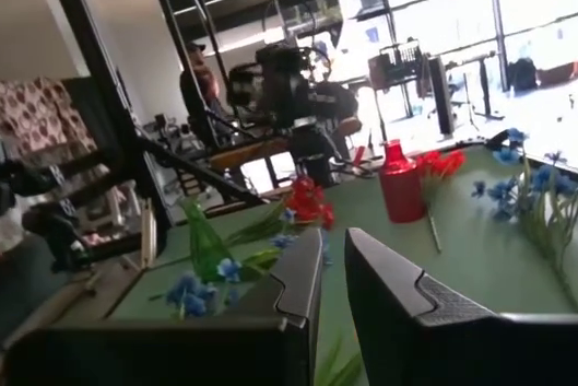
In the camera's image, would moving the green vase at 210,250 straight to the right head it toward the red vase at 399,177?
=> yes
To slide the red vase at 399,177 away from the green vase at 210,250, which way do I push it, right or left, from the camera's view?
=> right
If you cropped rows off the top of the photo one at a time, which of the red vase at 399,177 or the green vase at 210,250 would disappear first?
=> the red vase
